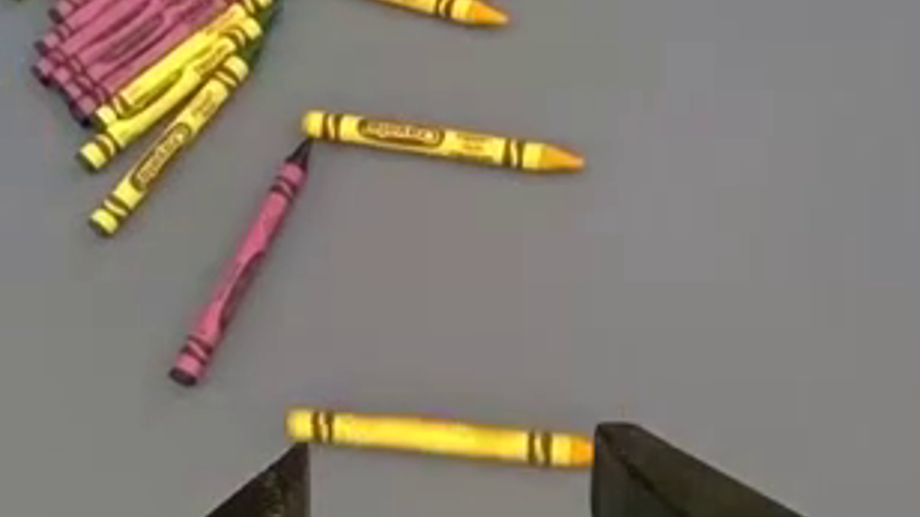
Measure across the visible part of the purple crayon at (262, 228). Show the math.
Real size ≈ 9.0 cm
Edges: (180, 384), (310, 141)
Size in pixels = √((310 − 180)² + (384 − 141)²) = 276 px
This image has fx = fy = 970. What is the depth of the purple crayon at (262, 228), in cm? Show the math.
Depth = focal length × real size ÷ size in pixels = 970 × 9.0 ÷ 276 = 31.6 cm
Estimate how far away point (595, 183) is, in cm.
30.5
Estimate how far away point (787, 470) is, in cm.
26.0
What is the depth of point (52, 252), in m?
0.320
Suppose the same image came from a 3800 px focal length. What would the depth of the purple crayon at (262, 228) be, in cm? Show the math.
Depth = focal length × real size ÷ size in pixels = 3800 × 9.0 ÷ 276 = 123.9 cm
